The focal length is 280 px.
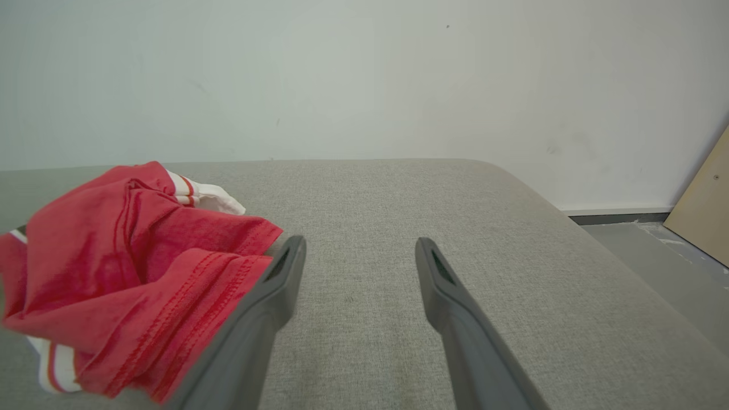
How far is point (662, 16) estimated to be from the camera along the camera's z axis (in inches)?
22.99

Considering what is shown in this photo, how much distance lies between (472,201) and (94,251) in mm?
339

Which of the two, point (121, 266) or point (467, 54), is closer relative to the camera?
point (121, 266)

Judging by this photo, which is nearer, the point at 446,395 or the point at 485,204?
the point at 446,395

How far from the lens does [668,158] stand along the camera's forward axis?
0.794 meters

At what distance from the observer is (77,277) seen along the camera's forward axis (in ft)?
0.472

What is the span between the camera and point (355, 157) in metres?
0.714

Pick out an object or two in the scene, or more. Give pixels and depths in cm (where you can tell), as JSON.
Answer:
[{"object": "tan board", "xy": [703, 211]}, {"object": "garment", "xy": [131, 261], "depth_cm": 15.8}]

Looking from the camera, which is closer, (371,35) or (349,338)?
(349,338)

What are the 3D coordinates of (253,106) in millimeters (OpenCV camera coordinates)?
(-242, -218, 623)

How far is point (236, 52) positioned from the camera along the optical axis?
0.564m

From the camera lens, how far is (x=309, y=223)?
27.9 centimetres

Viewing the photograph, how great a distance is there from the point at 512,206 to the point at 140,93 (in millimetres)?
742

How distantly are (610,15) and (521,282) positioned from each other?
0.719m

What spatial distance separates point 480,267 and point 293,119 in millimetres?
543

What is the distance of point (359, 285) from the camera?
220mm

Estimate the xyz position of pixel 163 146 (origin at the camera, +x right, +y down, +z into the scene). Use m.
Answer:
(-0.469, -0.136, 0.656)

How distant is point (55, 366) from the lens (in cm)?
14.5
